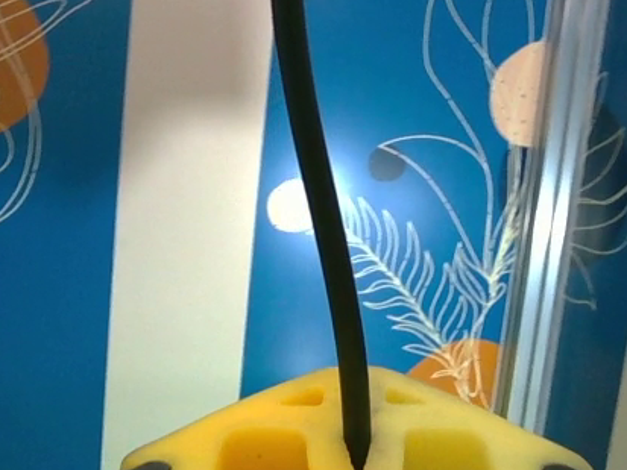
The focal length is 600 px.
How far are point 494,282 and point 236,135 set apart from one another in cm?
28.6

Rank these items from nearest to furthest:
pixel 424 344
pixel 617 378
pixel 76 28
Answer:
pixel 617 378
pixel 76 28
pixel 424 344

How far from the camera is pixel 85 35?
0.514 m

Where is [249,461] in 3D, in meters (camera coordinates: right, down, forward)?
(-0.008, 0.028, 0.077)

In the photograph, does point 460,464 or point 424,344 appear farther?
point 424,344

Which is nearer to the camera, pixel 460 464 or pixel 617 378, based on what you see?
pixel 460 464

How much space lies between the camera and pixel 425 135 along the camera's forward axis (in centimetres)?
55.0

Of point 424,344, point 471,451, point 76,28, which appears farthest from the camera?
point 424,344

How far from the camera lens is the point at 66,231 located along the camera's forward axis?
546 mm

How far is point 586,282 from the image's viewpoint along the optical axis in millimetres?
513

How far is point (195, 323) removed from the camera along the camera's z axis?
570 millimetres

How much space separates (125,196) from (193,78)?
12.2cm

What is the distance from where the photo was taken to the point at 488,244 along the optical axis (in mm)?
574

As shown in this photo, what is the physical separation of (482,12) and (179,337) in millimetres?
413

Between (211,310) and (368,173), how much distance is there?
19.3cm

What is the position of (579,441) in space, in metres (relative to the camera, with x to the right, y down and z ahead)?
(0.228, 0.177, 0.512)

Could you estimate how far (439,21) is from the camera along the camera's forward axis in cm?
53.0

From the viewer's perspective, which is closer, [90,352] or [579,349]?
[579,349]

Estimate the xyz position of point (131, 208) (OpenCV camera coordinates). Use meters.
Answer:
(-0.163, -0.025, 0.546)

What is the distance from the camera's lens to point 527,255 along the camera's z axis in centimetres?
55.9

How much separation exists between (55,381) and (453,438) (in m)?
0.570

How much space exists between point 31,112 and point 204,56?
157 mm

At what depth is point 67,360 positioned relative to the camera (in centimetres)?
56.9
